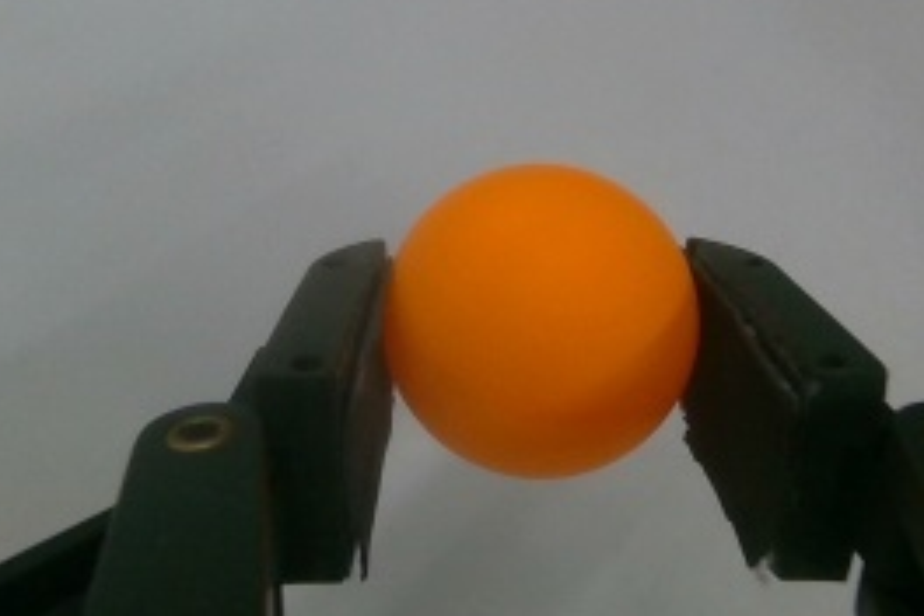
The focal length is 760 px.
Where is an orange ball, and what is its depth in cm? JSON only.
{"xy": [540, 309], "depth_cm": 7.1}
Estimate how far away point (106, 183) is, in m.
0.188
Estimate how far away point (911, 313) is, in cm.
22.0
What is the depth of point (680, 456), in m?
0.183
